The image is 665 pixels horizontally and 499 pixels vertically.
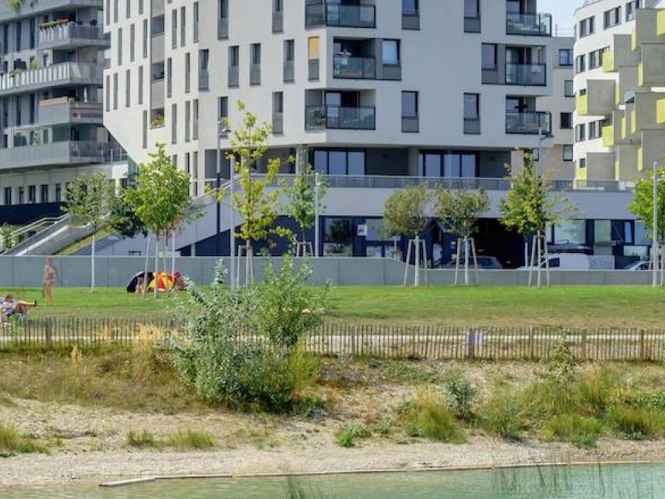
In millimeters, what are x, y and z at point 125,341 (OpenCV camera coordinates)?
(-5552, 2470, 50505)

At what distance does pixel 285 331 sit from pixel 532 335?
849 centimetres

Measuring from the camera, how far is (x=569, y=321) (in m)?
61.6

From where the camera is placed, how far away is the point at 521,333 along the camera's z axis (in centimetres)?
5525

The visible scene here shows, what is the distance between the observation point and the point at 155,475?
41.1 metres

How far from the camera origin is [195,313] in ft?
163

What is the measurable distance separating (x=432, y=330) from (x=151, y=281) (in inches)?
947

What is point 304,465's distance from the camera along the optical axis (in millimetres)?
43988

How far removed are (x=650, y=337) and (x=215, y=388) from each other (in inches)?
529

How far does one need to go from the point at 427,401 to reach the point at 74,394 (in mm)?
9104

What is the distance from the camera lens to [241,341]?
4916cm

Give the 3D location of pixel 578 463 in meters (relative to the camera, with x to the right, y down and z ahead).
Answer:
(6.02, 5.24, 45.54)

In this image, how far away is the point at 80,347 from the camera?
50.0m

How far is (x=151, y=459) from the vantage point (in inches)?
1709

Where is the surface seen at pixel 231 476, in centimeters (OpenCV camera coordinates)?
(-224, 505, 4167)

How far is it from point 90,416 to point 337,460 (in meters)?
6.49

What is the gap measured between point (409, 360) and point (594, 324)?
10703mm

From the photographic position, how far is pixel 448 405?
48.8m
